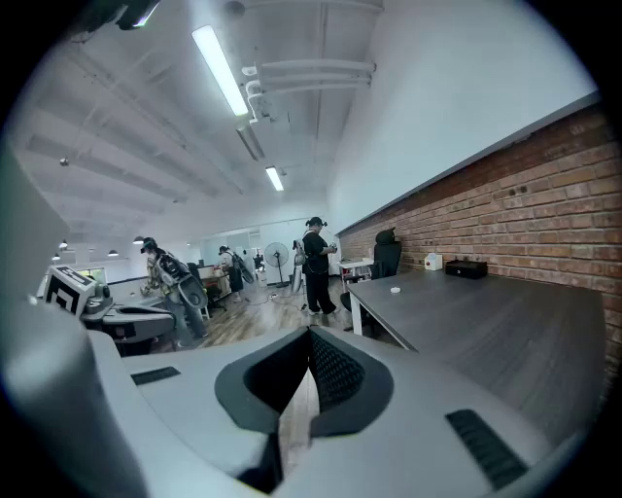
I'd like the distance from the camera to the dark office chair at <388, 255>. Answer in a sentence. From the lens, the dark office chair at <388, 255> is about 1.50 m away.
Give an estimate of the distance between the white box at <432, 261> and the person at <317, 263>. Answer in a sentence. The segment joining the white box at <432, 261> and the person at <317, 263> has a length of 1.43 m.
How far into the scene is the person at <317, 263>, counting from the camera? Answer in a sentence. Measured from the camera, the person at <317, 263> is 2.10 m away.
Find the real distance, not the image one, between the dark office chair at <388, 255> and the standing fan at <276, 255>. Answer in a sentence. The distance from the dark office chair at <388, 255> to the standing fan at <276, 255> is 3.44 m.
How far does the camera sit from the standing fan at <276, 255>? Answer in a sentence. The standing fan at <276, 255> appears at a camera distance of 4.37 m.
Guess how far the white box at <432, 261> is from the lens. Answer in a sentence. The z-distance from the camera to the white box at <432, 261> is 0.98 m.
